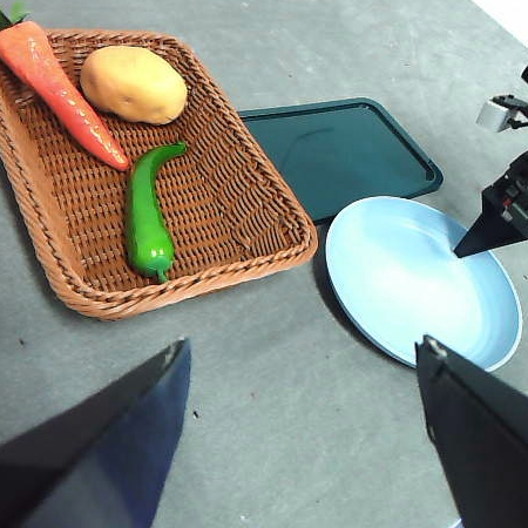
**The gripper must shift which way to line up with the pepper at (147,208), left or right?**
Left

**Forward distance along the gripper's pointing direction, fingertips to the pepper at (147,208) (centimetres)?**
~27.5 centimetres

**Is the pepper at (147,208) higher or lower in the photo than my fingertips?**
Higher

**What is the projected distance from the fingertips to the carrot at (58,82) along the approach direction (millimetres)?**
~332 millimetres

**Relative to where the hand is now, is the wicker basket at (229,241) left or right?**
Left

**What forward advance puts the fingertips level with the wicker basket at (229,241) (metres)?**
~0.313 metres

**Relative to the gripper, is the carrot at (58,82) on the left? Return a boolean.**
True

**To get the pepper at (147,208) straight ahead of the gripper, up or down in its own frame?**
Down

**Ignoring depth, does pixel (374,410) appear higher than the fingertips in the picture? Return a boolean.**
False

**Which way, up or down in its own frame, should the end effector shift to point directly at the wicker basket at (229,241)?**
Down

